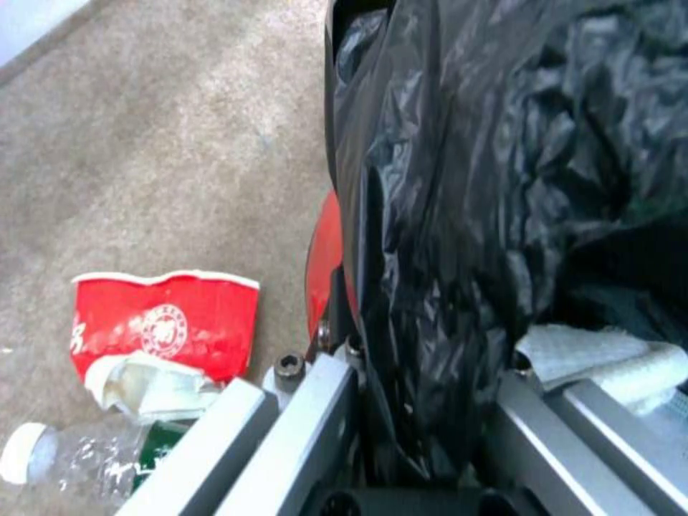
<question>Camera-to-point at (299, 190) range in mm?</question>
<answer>416 mm</answer>
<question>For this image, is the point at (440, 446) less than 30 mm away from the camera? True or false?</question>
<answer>false</answer>
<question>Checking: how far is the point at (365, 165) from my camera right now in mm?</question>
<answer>78 mm</answer>
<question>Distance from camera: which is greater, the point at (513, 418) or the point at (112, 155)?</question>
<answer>the point at (112, 155)</answer>
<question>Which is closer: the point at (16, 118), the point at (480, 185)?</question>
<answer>the point at (480, 185)</answer>
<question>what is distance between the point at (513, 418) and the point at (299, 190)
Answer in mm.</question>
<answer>363 mm</answer>
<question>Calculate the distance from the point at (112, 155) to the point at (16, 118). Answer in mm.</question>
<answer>98 mm</answer>
